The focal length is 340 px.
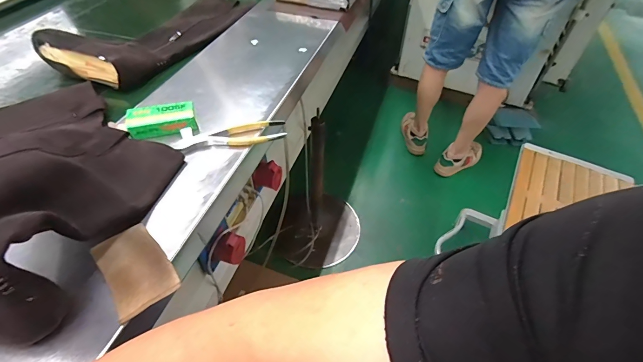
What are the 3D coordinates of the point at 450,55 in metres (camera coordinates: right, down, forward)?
(0.467, -0.455, 1.214)

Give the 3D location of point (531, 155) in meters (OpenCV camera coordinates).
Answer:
(0.582, -0.070, 0.929)

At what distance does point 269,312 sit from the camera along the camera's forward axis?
0.20 m

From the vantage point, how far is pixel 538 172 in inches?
35.32

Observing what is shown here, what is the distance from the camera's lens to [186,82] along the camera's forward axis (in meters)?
0.67

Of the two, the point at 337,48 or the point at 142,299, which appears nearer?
the point at 142,299

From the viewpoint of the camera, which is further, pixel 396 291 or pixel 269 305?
pixel 269 305

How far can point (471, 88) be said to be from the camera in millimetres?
1663

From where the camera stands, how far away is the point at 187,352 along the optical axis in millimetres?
194

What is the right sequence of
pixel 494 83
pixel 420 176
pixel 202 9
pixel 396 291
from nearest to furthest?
pixel 396 291, pixel 202 9, pixel 494 83, pixel 420 176

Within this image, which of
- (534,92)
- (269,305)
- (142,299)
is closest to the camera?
(269,305)

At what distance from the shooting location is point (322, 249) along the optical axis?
3.991ft

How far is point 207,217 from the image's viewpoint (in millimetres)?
481

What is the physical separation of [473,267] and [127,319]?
359 millimetres

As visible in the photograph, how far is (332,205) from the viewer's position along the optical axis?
4.302 feet

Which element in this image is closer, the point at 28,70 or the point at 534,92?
the point at 28,70

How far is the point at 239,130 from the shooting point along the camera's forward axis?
57.8 centimetres

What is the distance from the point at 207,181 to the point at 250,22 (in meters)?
0.52

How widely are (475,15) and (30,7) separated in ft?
4.92

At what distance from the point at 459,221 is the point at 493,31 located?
65.9 cm

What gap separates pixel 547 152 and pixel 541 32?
1.383 ft

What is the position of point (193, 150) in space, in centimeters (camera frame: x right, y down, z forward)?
(-20.8, -4.9, 54.4)

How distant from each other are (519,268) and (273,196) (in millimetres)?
865
